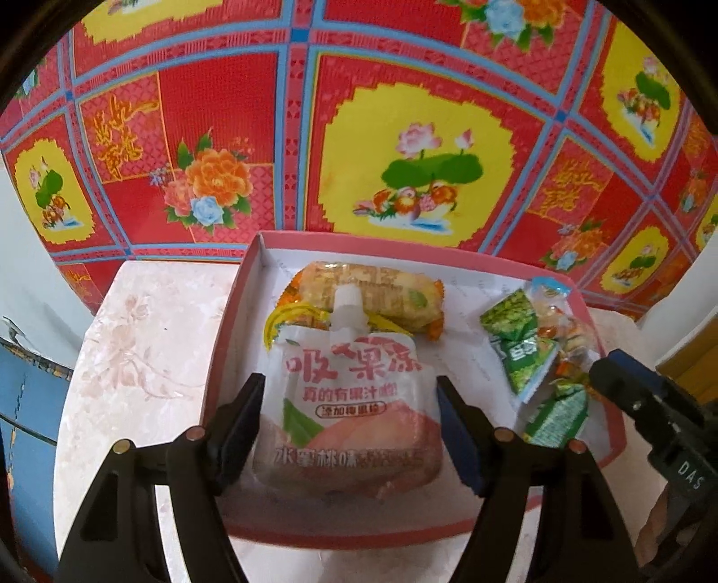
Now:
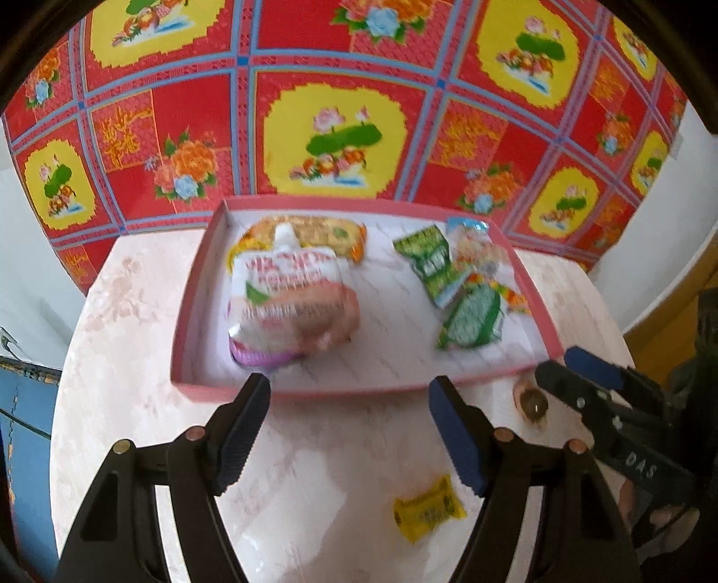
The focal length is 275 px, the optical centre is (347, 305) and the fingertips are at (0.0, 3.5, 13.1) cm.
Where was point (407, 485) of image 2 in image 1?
out of view
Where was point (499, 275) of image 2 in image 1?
[587, 362]
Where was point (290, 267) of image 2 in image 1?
[352, 376]
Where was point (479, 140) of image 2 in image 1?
[583, 190]
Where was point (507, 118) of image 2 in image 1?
[614, 168]
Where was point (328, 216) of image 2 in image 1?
[399, 268]
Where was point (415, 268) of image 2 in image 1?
[498, 347]
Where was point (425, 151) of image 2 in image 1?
[526, 198]
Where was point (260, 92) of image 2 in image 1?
[324, 85]
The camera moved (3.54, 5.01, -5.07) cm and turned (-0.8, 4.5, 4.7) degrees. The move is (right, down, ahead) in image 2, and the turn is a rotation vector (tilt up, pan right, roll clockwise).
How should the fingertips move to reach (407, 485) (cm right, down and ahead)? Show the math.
Match in image 1: out of view, so can't triangulate
Depth ≈ 13.6 cm
Right of the camera ≈ 3.6 cm
Down from the camera ≈ 10.8 cm
From the fingertips = (right, down, depth) - fingertips = (3.6, 10.8, 13.6) - (0.0, 3.5, 13.1) = (3.6, 7.3, 0.5) cm
Between the fingers? no
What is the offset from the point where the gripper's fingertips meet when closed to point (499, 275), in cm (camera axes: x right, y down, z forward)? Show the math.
Match in image 1: (587, 362)
Lens distortion: too large to triangulate
Depth ≈ 19.9 cm
Right of the camera ≈ 12.5 cm
Down from the camera ≈ -2.5 cm
From the fingertips = (right, down, depth) - fingertips = (12.5, -2.5, 19.9) - (0.0, 3.5, 13.1) = (12.5, -6.0, 6.8) cm
Between the fingers? no
